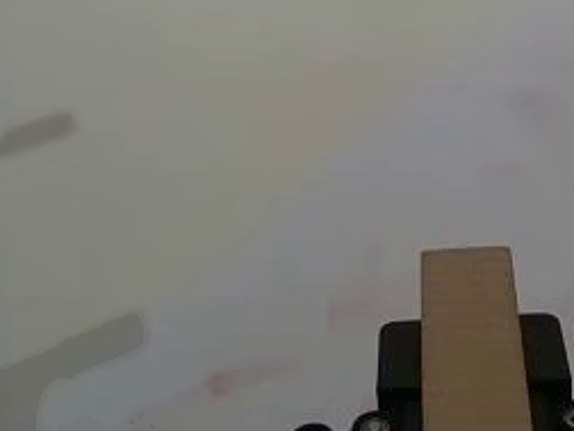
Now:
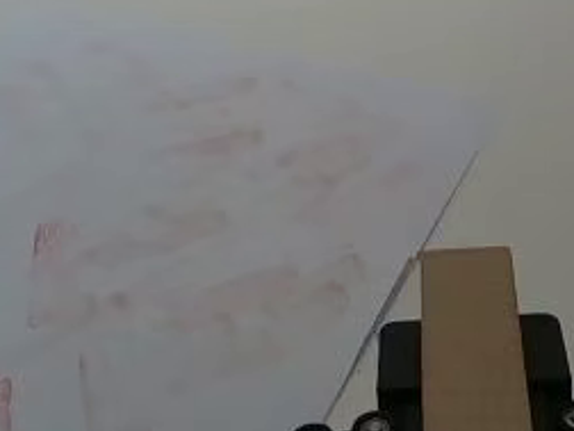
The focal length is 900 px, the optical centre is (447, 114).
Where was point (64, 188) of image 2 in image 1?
out of view
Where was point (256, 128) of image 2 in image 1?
out of view
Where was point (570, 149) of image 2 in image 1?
out of view
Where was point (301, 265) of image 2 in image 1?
out of view
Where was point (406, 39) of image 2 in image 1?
out of view
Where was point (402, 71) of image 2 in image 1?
out of view
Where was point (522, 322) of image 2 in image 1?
on the gripper
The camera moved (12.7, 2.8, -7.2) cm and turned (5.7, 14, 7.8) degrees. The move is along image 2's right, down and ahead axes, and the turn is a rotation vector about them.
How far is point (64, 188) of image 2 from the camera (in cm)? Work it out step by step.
Same point in image 1: out of view, so can't triangulate
Depth by eye: about 28.7 cm
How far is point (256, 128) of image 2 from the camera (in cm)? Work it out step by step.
Same point in image 1: out of view, so can't triangulate
Depth by eye: about 30.8 cm
